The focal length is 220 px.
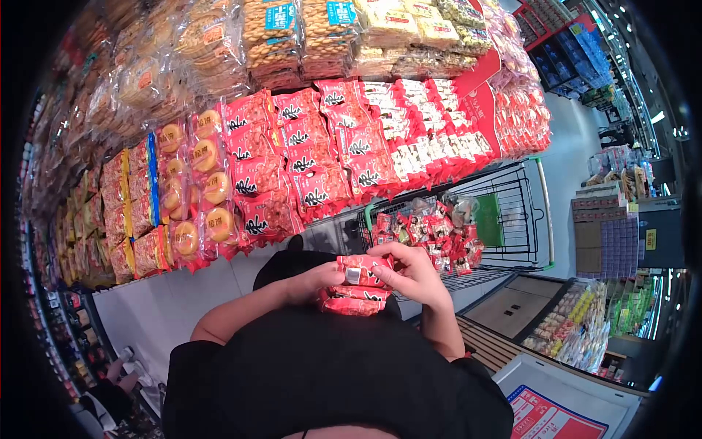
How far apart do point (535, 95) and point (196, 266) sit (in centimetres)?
127.9

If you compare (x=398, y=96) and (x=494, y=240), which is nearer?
(x=398, y=96)

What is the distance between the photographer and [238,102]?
323 mm

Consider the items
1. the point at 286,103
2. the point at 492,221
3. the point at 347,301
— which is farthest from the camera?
the point at 492,221

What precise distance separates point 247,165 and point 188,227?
0.143 m

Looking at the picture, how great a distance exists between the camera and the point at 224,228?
310 millimetres

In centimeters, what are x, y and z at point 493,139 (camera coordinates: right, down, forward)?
(35.0, -20.1, 47.6)

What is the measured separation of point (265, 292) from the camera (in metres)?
0.332

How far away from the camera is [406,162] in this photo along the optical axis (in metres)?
0.449

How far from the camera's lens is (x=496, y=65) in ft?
1.187

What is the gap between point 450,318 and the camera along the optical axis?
332 millimetres

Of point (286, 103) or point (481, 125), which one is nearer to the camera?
point (286, 103)

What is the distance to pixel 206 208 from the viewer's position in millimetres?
325

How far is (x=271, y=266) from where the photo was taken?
138.3 cm

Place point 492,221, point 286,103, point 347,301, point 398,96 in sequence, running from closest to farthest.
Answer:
point 347,301, point 286,103, point 398,96, point 492,221

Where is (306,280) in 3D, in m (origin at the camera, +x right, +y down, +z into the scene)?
(-0.071, 0.087, 0.298)

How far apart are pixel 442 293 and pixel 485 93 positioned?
50.1cm

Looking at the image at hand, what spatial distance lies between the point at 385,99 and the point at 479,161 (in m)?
0.278

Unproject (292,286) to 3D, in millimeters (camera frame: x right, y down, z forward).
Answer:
(-95, 102, 309)

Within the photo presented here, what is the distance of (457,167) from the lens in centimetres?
50.3

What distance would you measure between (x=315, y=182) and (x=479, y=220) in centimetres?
93.7

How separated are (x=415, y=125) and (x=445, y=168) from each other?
0.397 feet
